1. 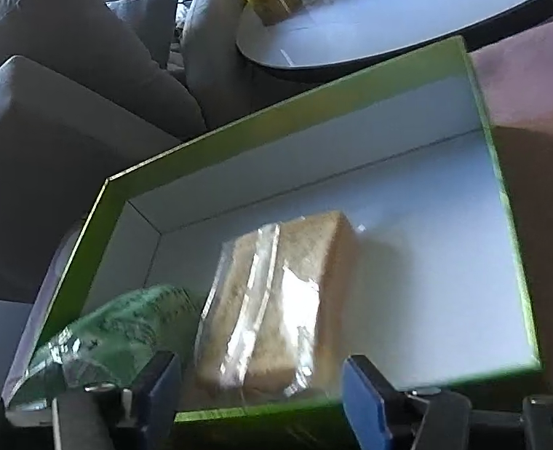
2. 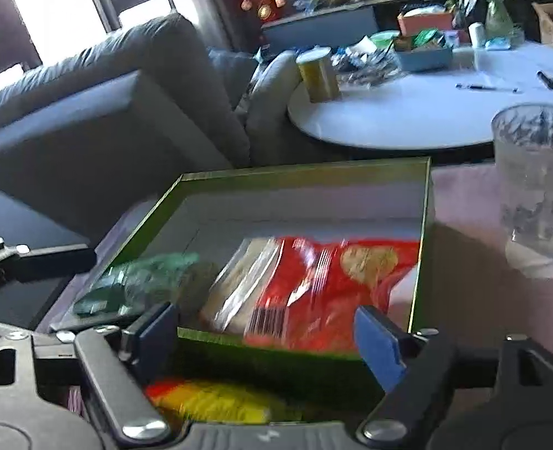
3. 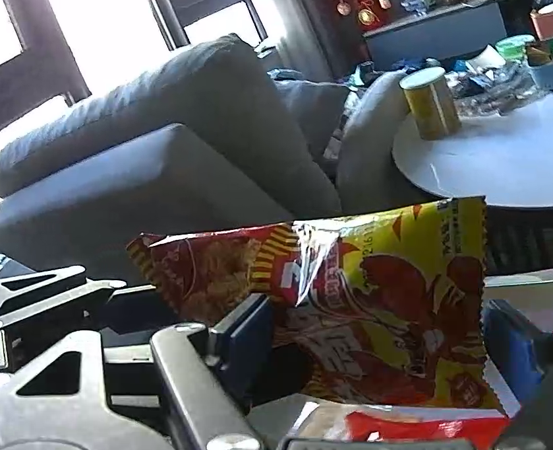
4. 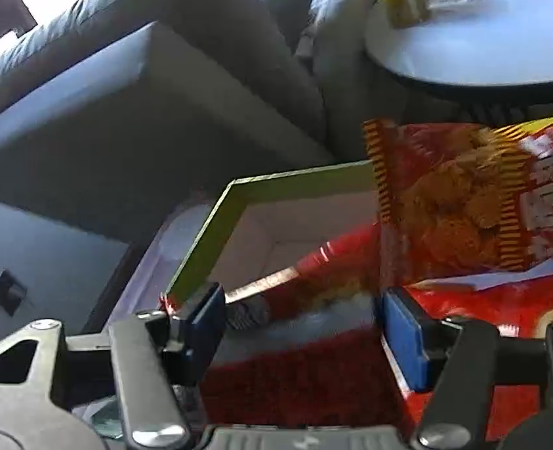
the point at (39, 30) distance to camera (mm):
589
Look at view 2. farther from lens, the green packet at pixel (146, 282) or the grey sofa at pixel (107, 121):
grey sofa
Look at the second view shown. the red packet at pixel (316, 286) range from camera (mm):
267
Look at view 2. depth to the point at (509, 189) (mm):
297
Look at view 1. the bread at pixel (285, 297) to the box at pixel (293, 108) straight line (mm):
120
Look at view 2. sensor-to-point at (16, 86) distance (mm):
662
